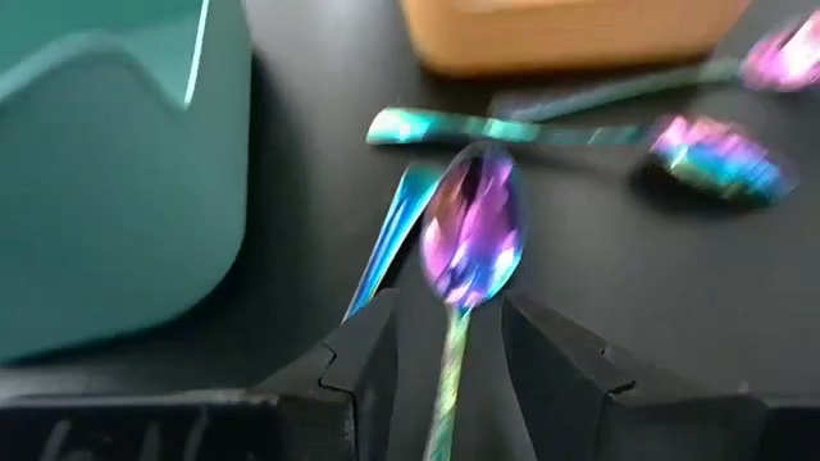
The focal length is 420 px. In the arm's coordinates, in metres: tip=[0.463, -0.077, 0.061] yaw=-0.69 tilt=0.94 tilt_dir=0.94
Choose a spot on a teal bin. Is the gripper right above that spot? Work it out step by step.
Teal bin: pixel (126, 69)
Where the gripper would land: (453, 371)
Gap right in the image ≈ -0.082 m
Gap up in the image ≈ 0.051 m
Image right, in the arm's axes = (cos(yaw), sin(yaw)) = (cos(-0.69), sin(-0.69)) = (0.771, -0.637)
Image up, in the arm's axes = (-sin(yaw), cos(yaw)) = (0.637, 0.771)
Move = gap right × image right + gap up × image up = -0.082 × (0.771, -0.637) + 0.051 × (0.637, 0.771) = (-0.031, 0.092) m
New position = tip + move = (0.463, -0.077) + (-0.031, 0.092) = (0.432, 0.015) m
Distance to move = √((-0.031)² + 0.092²) = 0.097 m
Lined up (within 0.02 m)? 0.097 ≥ 0.02, so no
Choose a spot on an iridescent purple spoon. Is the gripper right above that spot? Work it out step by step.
Iridescent purple spoon: pixel (474, 229)
Where the gripper would land: (453, 371)
Gap right in the image ≈ 0.012 m
Gap up in the image ≈ 0.053 m
Image right, in the arm's axes = (cos(yaw), sin(yaw)) = (cos(-0.69), sin(-0.69)) = (0.771, -0.637)
Image up, in the arm's axes = (-sin(yaw), cos(yaw)) = (0.637, 0.771)
Move = gap right × image right + gap up × image up = 0.012 × (0.771, -0.637) + 0.053 × (0.637, 0.771) = (0.043, 0.033) m
New position = tip + move = (0.463, -0.077) + (0.043, 0.033) = (0.506, -0.044) m
Distance to move = √(0.043² + 0.033²) = 0.054 m
Lined up (within 0.02 m)? 0.054 ≥ 0.02, so no
